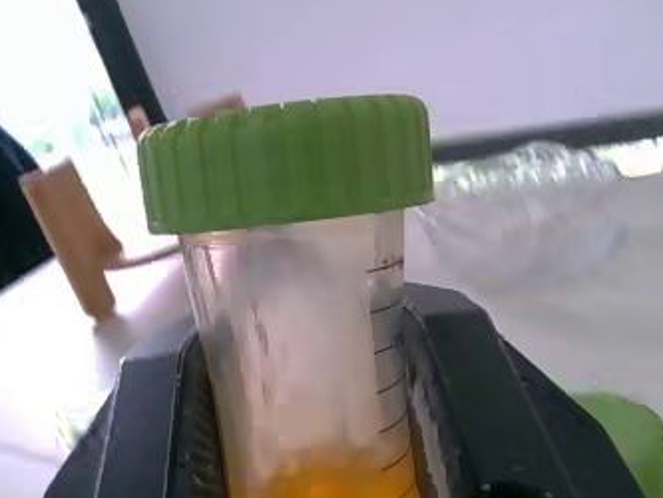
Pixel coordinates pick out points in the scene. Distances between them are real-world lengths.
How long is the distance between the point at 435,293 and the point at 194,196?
33 millimetres

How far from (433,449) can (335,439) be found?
0.013 m

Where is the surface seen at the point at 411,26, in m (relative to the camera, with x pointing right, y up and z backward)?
(0.073, 0.208, -0.769)

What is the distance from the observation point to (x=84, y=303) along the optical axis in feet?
2.254

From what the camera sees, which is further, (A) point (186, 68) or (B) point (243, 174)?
(A) point (186, 68)

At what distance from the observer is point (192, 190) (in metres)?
0.077

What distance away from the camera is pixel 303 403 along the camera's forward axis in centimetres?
8.6

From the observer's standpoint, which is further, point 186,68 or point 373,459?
point 186,68

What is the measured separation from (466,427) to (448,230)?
0.459 meters

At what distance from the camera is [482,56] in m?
0.742

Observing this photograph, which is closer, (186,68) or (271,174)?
(271,174)

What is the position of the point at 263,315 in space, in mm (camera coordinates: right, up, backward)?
(-7, -7, -84)

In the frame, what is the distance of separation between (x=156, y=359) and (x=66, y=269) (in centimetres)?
63.3

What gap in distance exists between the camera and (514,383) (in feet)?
0.251

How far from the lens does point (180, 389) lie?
0.257 ft

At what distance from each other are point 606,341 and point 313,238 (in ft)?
1.205

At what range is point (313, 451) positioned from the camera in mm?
88

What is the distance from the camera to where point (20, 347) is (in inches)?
25.67

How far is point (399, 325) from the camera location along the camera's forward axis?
92 millimetres

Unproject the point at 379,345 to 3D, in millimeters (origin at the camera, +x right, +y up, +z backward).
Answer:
(5, -11, -89)
